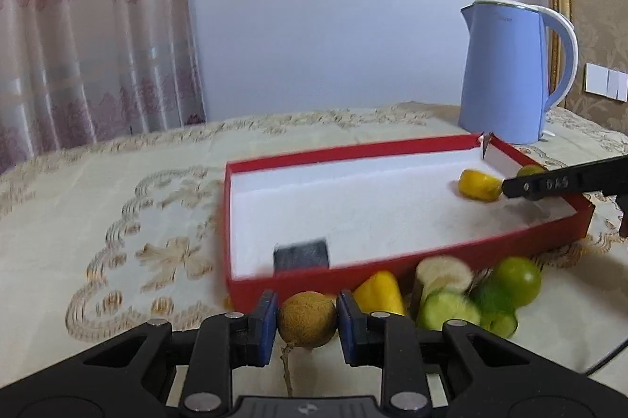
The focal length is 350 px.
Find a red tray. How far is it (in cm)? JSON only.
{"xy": [309, 279], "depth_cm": 19.7}
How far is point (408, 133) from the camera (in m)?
0.519
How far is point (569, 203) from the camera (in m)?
0.271
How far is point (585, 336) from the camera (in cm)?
16.5
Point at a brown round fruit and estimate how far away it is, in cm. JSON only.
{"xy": [307, 319], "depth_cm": 12.9}
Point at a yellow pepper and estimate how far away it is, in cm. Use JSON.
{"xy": [380, 297], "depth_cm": 18.1}
